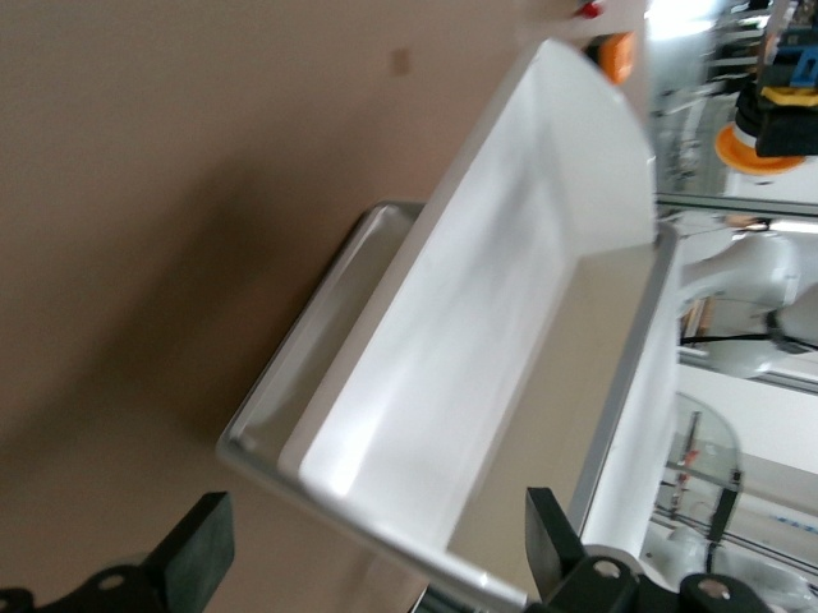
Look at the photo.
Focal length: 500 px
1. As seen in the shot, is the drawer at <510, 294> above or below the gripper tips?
The drawer at <510, 294> appears above the gripper tips in the shot.
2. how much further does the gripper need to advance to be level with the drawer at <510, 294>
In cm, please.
20.9 centimetres along the approach axis.
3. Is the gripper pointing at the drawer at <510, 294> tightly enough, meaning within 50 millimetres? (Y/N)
N
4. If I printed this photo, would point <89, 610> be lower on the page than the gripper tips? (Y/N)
Y.
